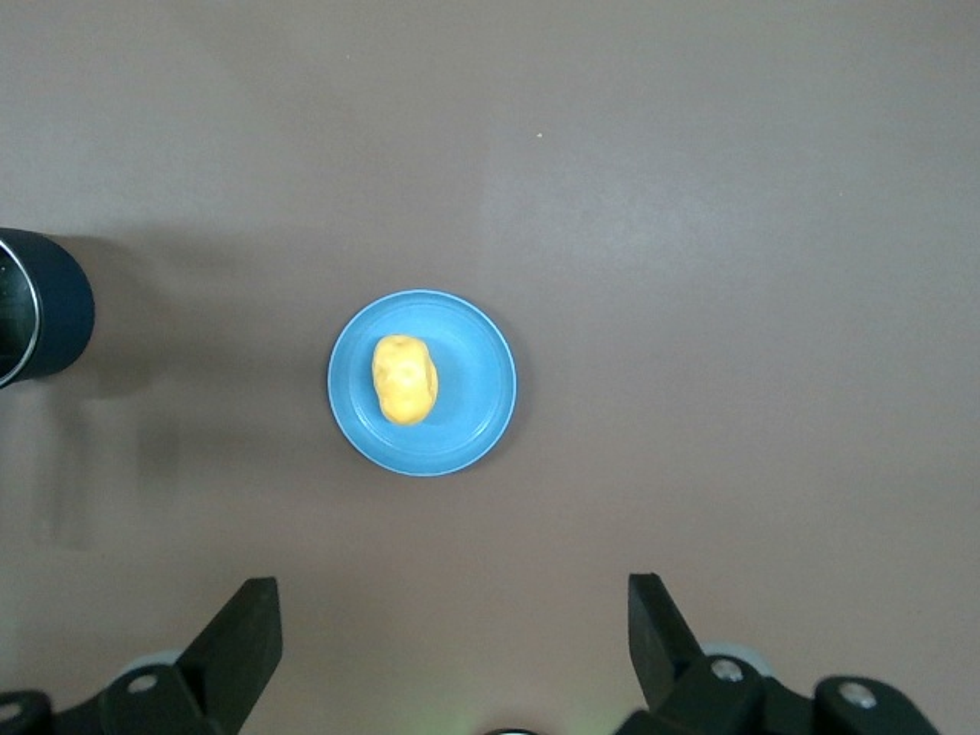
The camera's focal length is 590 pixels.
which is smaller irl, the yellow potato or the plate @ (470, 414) The yellow potato.
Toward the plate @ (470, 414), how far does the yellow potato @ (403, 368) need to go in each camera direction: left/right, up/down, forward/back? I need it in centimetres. Right 6.4 cm, then down 4.9 cm, then forward 5.7 cm.
